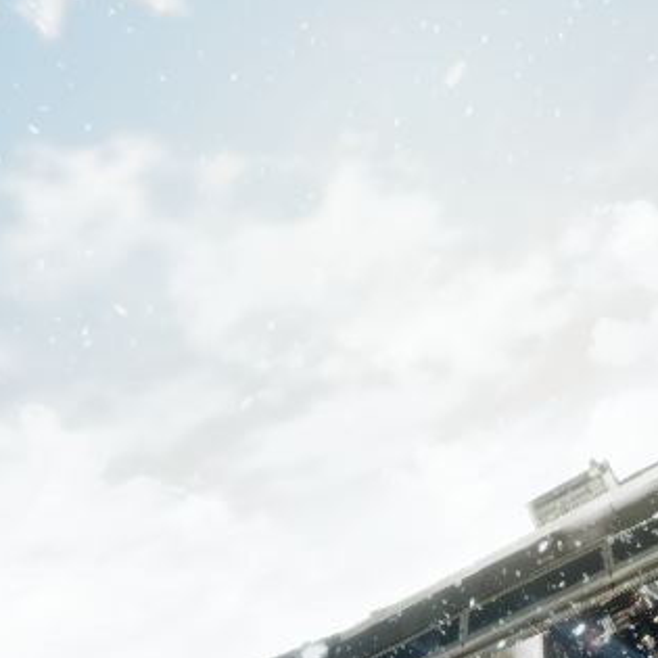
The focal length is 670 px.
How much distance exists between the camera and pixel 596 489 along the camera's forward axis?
57.4 ft

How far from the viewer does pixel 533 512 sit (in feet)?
60.8

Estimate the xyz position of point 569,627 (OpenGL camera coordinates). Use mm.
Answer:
(7983, -9689, -21462)

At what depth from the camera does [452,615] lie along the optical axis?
15.8 metres

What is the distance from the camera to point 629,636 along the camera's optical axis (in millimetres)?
18981

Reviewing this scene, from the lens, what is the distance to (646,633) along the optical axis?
56.5 ft

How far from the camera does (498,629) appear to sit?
533 inches

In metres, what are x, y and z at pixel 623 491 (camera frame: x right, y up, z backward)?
(6.78, -3.70, -14.59)

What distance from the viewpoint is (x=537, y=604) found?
13.2 meters

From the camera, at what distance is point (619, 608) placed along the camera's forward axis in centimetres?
1923

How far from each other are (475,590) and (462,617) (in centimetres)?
143

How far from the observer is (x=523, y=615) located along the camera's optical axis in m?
13.3

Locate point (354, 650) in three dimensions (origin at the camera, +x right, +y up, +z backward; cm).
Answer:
(85, -821, -1786)
